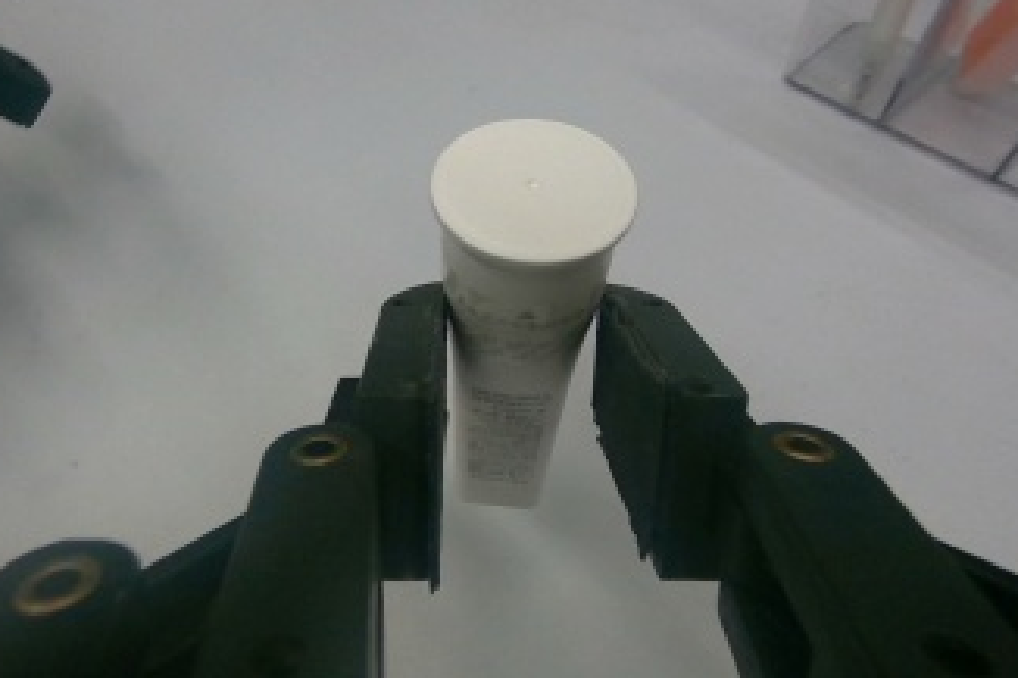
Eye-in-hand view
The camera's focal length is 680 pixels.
Q1. Roughly how far is the flat round cap located at x=532, y=189 from the organizer located at x=975, y=70 in the actual scene? Measure in centimetres. A rough figure will do. Leave out the unit.
A1. 22

Q2. What's the range from the camera to the organizer? Measure in centimetres. A rough figure will do. Leave out the unit.
A2. 22

Q3. Would the flat round cap go between two walls 5 cm apart?
A3. yes

